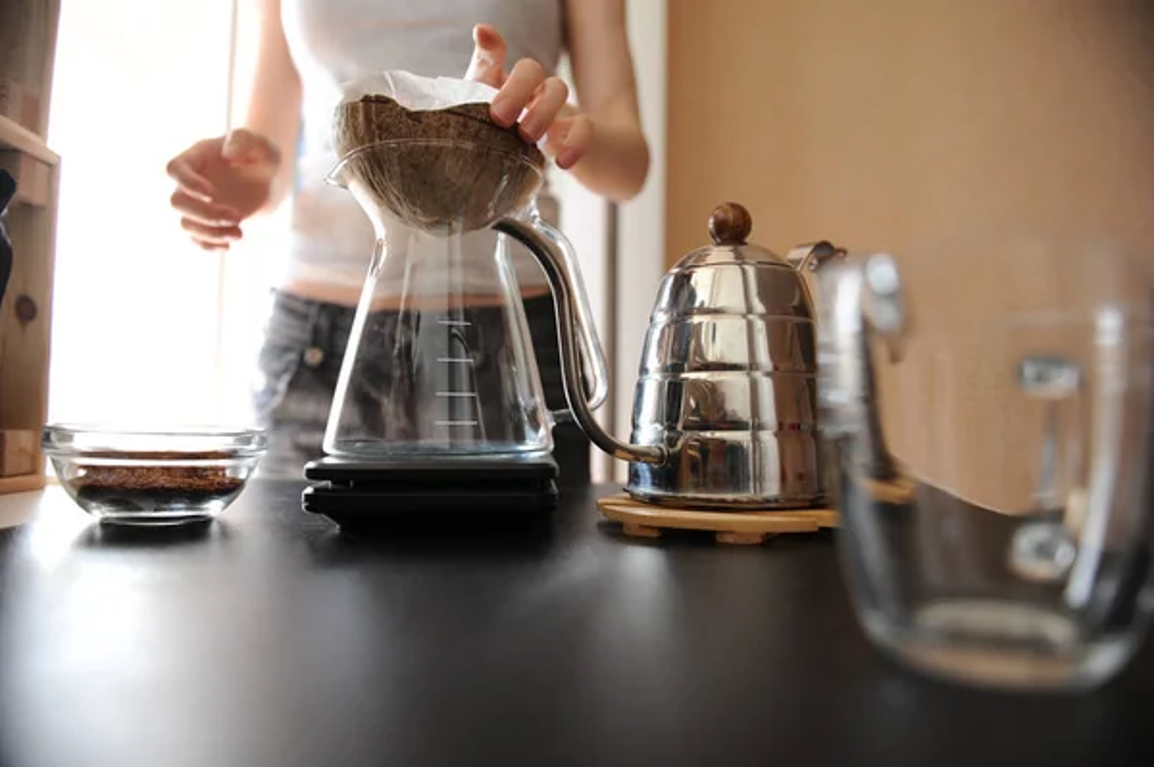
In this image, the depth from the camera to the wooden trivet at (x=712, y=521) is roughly 66.1cm.
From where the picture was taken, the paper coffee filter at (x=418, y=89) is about 67.1cm away.
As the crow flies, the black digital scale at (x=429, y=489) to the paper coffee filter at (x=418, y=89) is 21.9cm.
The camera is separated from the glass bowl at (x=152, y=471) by 68.5cm.
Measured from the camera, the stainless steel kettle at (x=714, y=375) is 71.8cm away.
